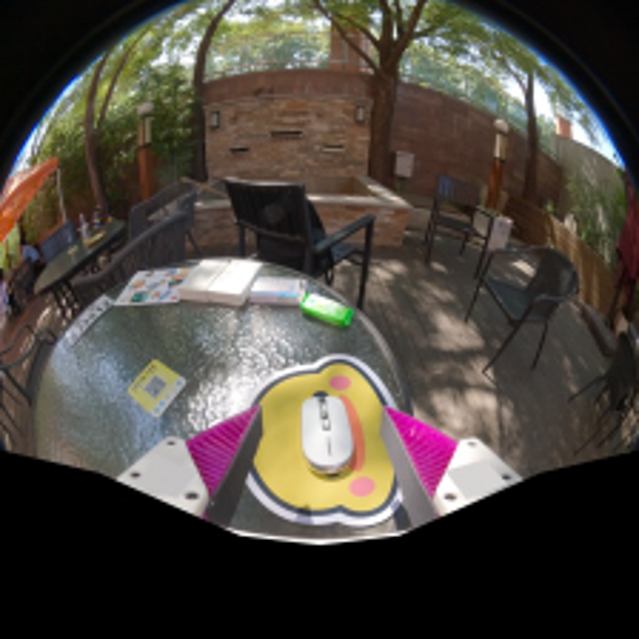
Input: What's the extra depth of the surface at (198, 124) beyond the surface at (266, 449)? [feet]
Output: 7.4 feet
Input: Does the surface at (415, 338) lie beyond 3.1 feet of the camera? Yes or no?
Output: Yes
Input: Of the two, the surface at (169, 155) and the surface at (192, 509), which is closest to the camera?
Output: The surface at (192, 509)
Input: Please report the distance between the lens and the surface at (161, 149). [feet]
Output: 7.4 feet
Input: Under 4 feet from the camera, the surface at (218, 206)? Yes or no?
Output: No
